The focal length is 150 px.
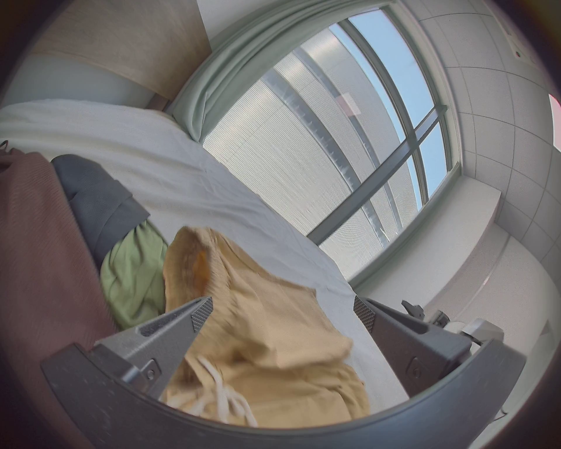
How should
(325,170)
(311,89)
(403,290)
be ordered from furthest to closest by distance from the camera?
(403,290)
(325,170)
(311,89)

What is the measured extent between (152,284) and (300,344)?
0.808 feet

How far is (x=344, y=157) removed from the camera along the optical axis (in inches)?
47.59

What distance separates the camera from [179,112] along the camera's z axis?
0.621 meters

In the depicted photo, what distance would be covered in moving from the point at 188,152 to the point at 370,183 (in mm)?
1507

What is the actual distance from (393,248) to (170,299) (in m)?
2.239

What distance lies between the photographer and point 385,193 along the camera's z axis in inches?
55.50

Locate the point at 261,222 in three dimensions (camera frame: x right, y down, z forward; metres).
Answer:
(-0.081, -0.014, 0.653)

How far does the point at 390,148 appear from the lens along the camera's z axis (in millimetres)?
1287

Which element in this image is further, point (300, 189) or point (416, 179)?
point (416, 179)

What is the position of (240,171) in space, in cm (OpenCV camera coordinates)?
(-28.8, -38.7, 103.6)

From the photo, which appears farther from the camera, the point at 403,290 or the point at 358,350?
the point at 403,290

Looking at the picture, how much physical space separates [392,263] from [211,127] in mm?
2413

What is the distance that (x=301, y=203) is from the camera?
132.5cm

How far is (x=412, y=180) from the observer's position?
1459 mm

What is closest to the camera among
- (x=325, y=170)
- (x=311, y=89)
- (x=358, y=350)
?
(x=358, y=350)

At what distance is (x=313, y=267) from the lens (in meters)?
0.756

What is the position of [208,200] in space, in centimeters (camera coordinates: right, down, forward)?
(-19.6, -6.8, 39.0)

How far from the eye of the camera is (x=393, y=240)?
5.681 ft

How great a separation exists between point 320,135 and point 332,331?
1234 millimetres

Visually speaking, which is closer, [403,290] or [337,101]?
[337,101]

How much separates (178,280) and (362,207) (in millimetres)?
1595

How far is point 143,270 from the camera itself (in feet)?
0.361
